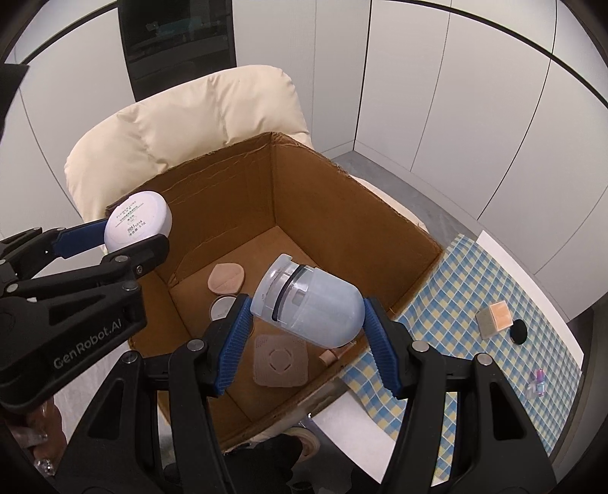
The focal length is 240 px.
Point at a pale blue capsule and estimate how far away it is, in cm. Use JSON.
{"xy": [314, 308], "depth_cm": 10.6}
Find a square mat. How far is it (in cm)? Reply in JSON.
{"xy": [279, 361], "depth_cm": 32.6}
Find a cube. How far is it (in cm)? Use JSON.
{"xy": [496, 318], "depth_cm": 28.9}
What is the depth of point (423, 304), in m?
0.356
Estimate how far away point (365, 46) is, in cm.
91.1
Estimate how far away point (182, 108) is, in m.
0.361
